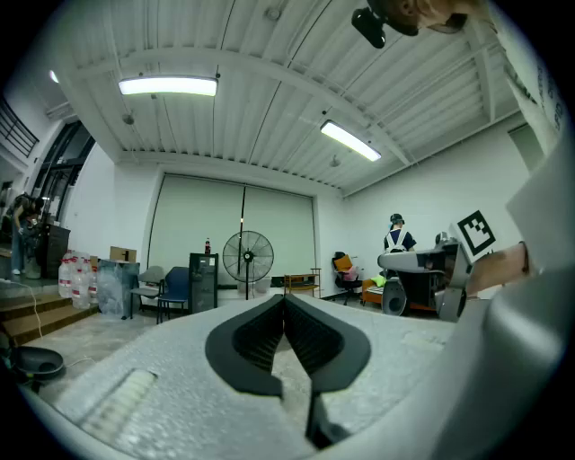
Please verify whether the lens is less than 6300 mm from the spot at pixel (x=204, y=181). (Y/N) Y.
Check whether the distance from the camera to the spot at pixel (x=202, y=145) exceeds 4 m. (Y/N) N.
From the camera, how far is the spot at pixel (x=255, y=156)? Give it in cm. Around 251.7 cm.
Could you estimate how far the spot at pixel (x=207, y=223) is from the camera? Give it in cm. Maybe 240.8 cm.
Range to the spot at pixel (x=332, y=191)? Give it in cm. It's roughly 359.5 cm from the lens.
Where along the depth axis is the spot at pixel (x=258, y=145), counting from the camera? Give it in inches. Approximately 86.7 in.
